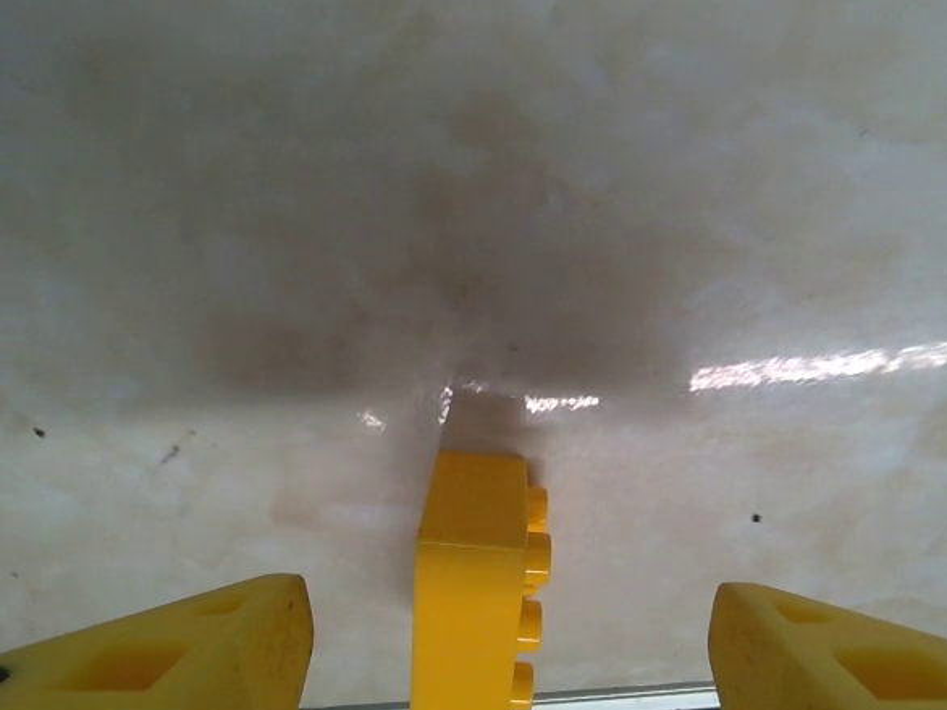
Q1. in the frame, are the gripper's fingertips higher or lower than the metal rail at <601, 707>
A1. The gripper's fingertips are higher in the frame.

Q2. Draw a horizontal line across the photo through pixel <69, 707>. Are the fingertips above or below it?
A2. The fingertips appear above pixel <69, 707> in the photo.

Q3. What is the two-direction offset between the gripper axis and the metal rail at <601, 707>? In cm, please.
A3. It's 2.3 cm right and 7.4 cm down in the gripper's frame.

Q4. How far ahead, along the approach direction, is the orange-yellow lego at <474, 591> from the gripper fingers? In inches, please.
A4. Around 0.5 in to go.

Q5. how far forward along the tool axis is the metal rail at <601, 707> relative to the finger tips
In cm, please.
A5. Roughly 3.8 cm.

